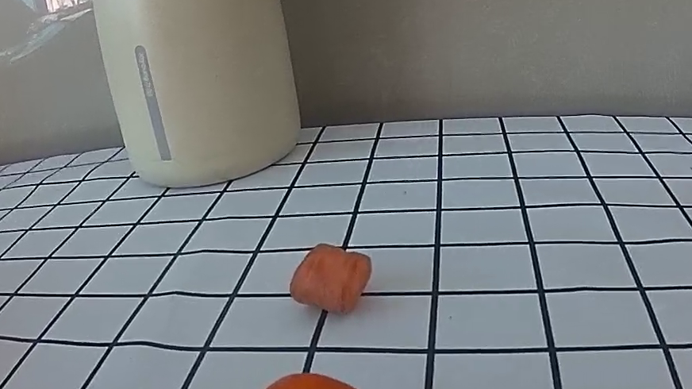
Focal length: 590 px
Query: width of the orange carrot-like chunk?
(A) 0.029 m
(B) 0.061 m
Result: A
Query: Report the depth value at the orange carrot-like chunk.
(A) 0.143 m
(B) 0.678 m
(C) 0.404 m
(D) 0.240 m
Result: D
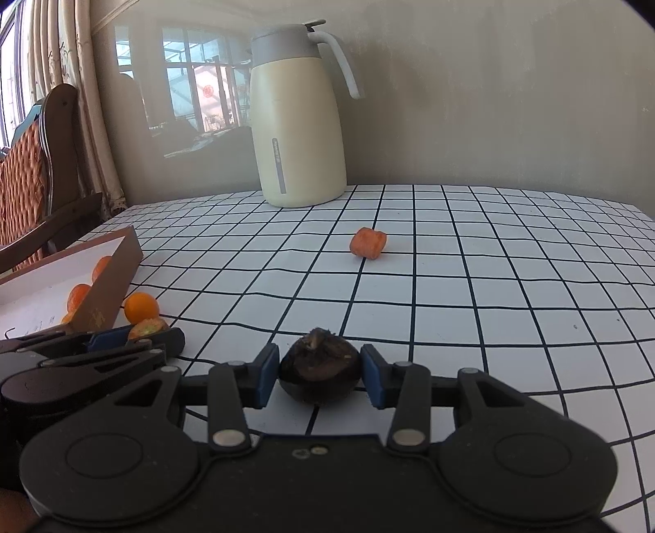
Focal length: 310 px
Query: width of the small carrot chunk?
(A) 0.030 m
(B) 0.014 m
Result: A
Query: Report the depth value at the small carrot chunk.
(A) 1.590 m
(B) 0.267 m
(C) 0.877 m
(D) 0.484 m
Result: B
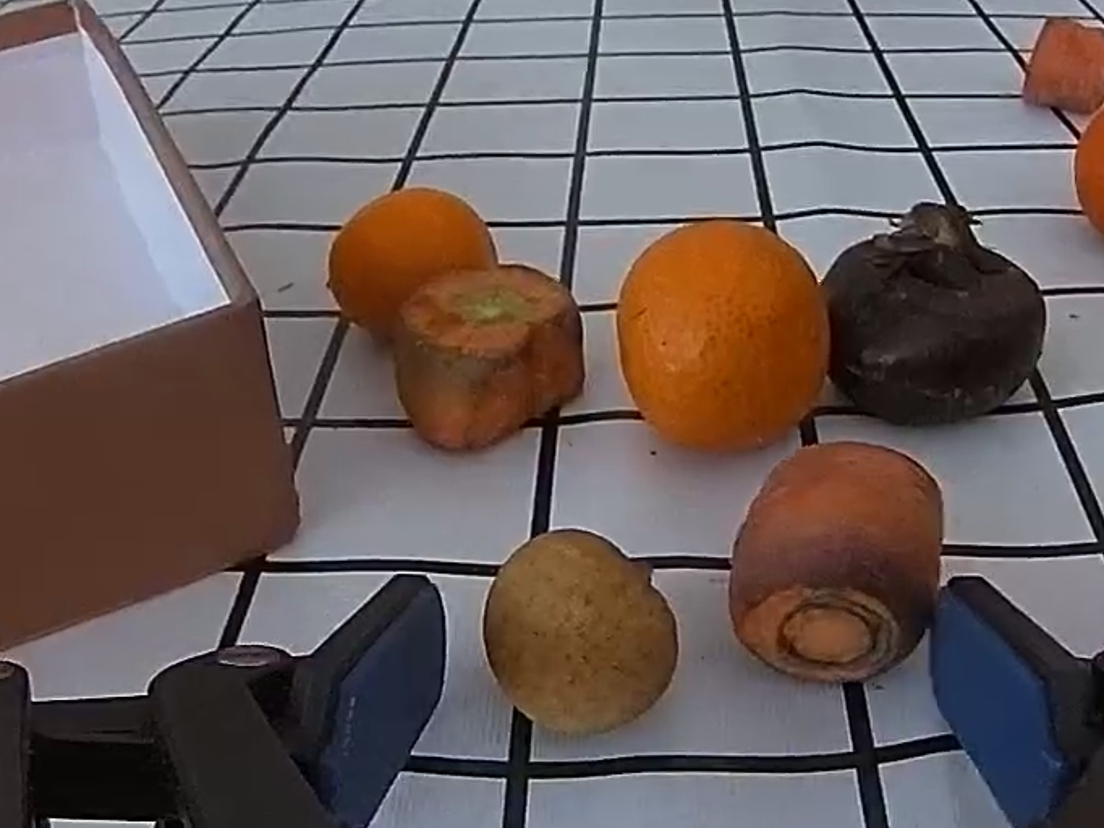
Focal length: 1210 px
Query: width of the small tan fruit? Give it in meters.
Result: 0.025 m.
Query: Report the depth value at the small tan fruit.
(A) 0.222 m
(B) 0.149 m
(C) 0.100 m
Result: B
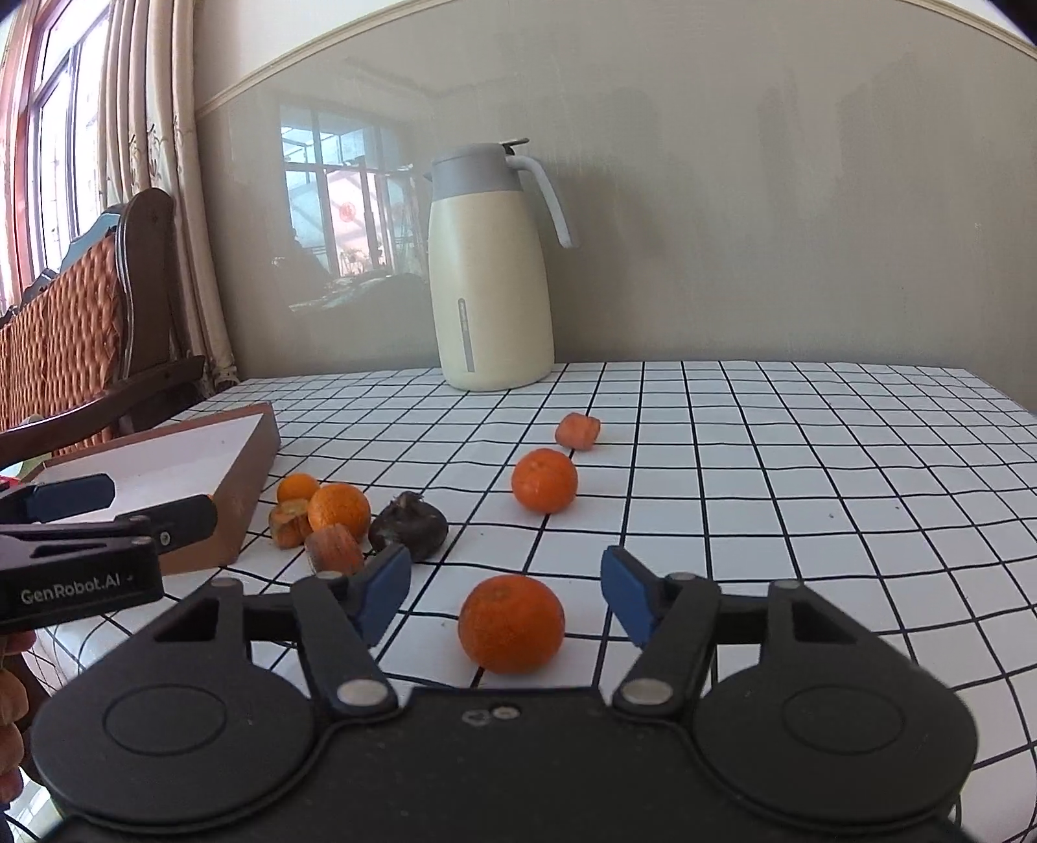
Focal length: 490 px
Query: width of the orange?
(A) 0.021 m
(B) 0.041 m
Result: B
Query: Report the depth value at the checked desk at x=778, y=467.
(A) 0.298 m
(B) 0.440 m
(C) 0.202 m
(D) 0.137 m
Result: A
